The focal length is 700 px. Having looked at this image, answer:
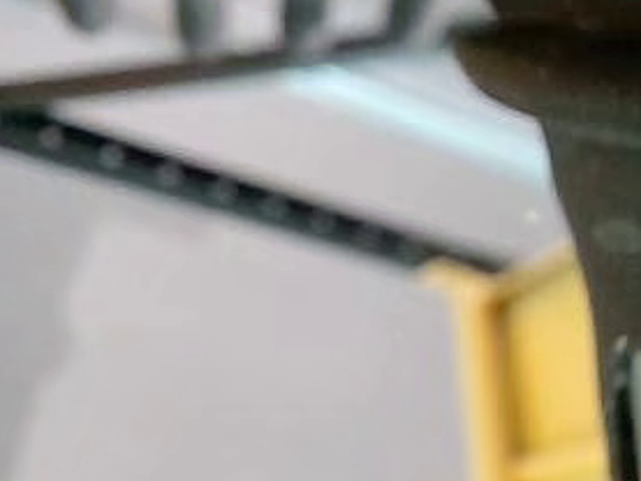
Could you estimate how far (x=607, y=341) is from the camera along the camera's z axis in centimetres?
9.9

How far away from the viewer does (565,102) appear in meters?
0.065

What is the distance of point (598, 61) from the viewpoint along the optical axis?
6.2cm

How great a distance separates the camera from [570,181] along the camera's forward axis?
0.083 m

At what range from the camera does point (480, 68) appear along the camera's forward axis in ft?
0.248

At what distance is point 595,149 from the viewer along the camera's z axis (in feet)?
0.242

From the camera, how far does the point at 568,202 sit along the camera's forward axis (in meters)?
0.087
